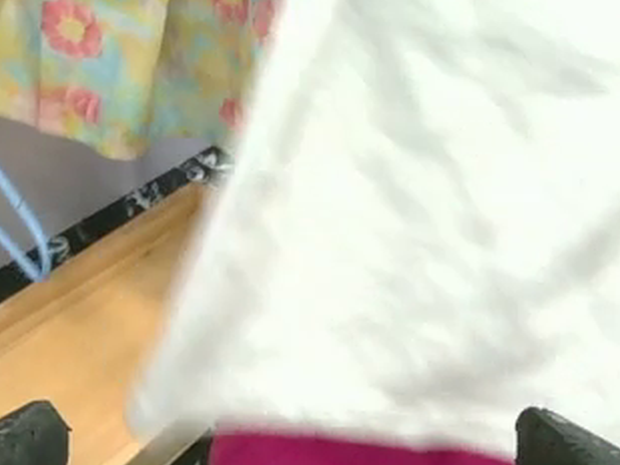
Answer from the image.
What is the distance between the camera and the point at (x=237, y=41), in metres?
about 0.599 metres

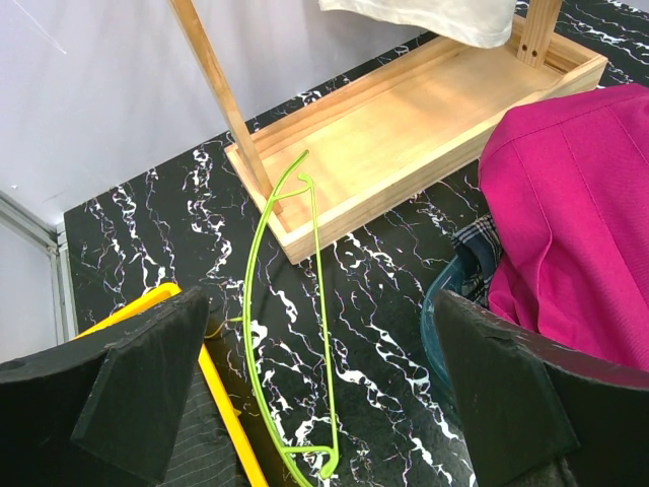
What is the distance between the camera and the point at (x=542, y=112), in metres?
about 0.363 metres

